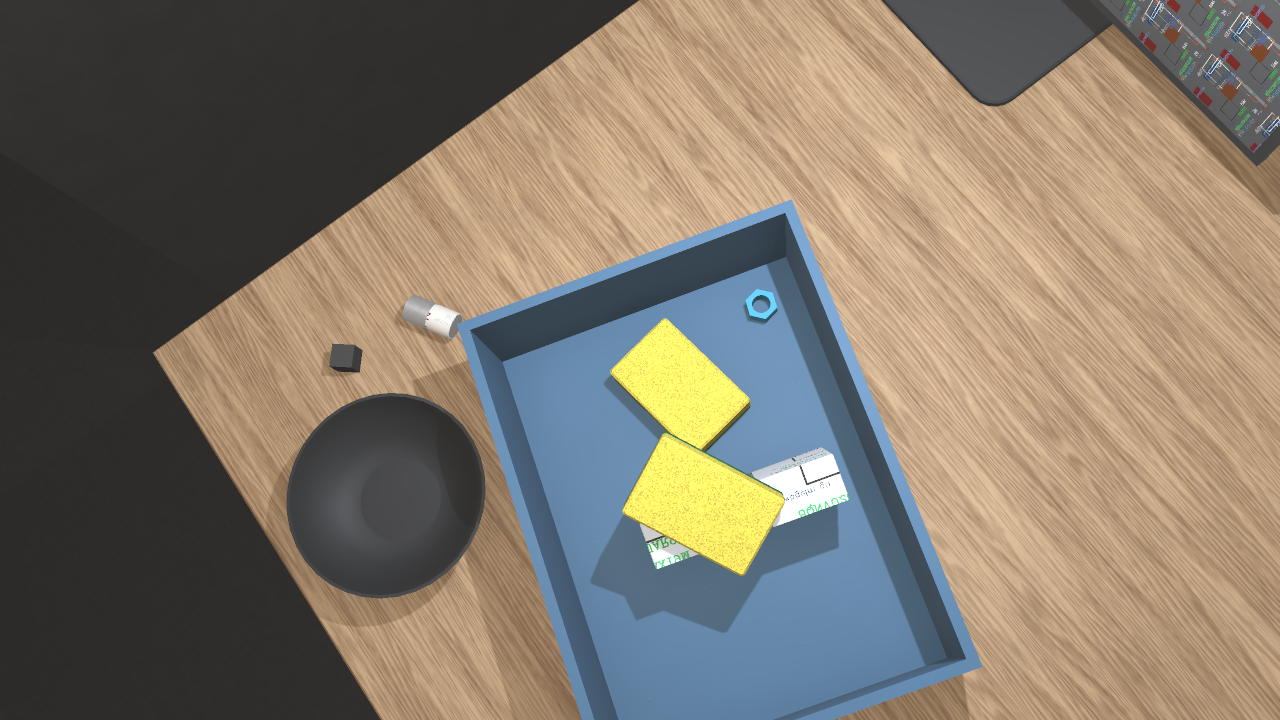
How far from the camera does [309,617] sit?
205.8cm

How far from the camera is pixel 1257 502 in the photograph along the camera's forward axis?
3.346 feet

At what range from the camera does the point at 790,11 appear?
46.38 inches

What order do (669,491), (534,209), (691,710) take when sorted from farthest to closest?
(534,209)
(691,710)
(669,491)

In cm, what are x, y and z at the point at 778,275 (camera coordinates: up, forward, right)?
(7.8, 111.5, 12.8)

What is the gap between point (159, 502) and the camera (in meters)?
2.14

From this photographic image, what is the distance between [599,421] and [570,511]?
8.6 centimetres

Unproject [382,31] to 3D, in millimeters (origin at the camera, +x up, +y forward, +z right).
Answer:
(387, 1421, -303)

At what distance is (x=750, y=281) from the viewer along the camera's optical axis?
1117 millimetres

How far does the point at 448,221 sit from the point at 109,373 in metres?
1.31

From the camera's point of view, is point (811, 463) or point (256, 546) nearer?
point (811, 463)

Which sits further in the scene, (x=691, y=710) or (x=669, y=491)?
(x=691, y=710)

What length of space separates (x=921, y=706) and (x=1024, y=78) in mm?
576

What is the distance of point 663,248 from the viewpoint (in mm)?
1011

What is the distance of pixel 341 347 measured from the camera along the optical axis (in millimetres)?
1131

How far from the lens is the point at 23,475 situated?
2.18 m

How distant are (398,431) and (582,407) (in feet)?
0.56
